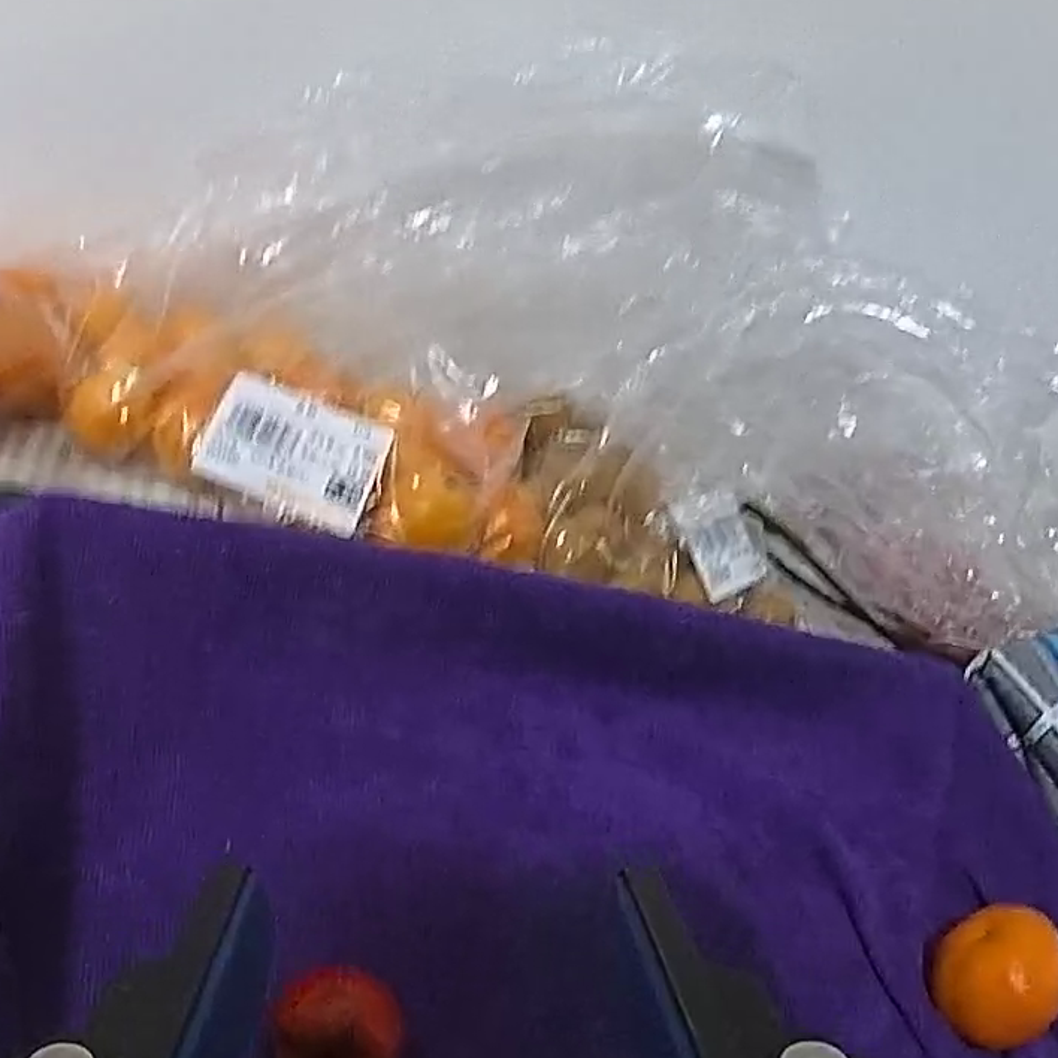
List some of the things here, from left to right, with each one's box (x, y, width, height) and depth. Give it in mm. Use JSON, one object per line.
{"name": "orange fruit", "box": [63, 362, 88, 97], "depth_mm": 277}
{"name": "orange fruit", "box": [75, 284, 61, 66], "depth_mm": 282}
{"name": "orange fruit", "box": [149, 366, 84, 112], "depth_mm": 281}
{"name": "orange fruit", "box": [239, 323, 93, 70], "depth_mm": 295}
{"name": "orange fruit", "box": [378, 453, 103, 98], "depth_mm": 286}
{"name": "orange fruit", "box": [480, 483, 67, 85], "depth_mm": 308}

